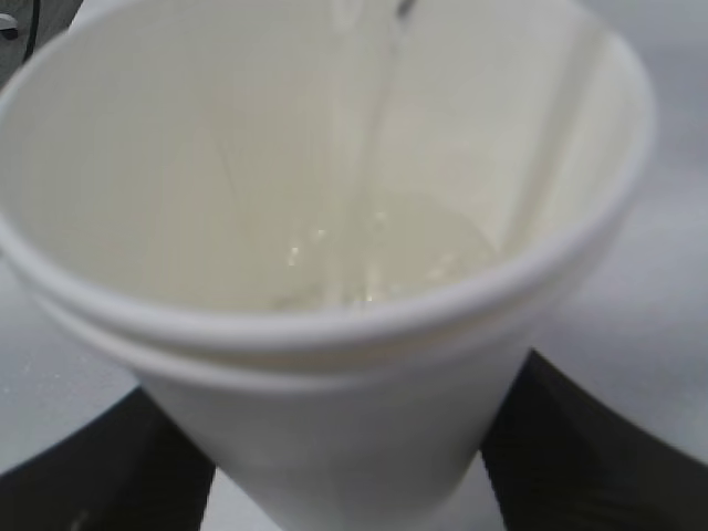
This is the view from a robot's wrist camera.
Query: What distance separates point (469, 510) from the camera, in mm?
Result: Close to 146 mm.
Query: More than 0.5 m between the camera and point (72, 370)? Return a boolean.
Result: False
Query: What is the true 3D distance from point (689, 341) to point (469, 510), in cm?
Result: Around 8.7 cm, point to point.
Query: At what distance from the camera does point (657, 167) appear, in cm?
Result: The depth is 21.9 cm.
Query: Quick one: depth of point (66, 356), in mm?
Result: Roughly 200 mm from the viewpoint.
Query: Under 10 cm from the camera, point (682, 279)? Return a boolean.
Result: False
